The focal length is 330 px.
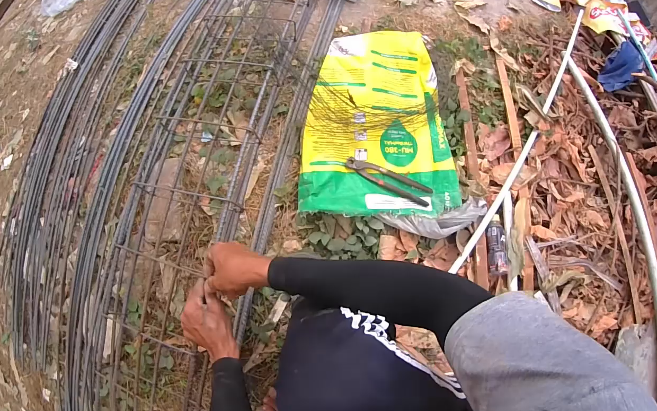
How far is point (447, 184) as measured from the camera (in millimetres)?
752

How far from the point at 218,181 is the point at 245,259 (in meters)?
0.345

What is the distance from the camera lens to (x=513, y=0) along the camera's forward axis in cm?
95.4

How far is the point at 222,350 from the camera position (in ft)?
1.522

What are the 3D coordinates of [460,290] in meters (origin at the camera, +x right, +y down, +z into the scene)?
(0.158, 0.105, 0.362)

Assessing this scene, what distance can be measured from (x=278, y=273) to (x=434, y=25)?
91.0 centimetres

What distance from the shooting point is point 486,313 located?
0.921ft

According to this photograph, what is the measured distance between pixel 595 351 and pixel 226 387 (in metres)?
0.455

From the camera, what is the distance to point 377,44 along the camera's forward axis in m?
0.739

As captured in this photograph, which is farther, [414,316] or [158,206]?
[158,206]

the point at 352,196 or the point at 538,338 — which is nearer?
the point at 538,338

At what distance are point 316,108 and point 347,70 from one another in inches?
5.23

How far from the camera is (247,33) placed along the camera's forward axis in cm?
85.6

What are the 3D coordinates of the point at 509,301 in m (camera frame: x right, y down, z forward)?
(0.178, 0.098, 0.276)

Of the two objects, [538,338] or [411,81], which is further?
[411,81]

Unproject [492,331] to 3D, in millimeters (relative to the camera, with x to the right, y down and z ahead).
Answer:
(148, 118, 255)

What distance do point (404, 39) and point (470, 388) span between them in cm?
78.3

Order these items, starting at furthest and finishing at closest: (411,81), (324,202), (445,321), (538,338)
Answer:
(411,81), (324,202), (445,321), (538,338)

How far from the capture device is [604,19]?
76.4cm

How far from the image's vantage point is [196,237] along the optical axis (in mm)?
719

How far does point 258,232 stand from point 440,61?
69.2 cm

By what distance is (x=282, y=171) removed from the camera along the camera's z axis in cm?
76.7

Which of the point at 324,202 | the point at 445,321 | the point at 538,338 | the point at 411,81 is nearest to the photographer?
the point at 538,338
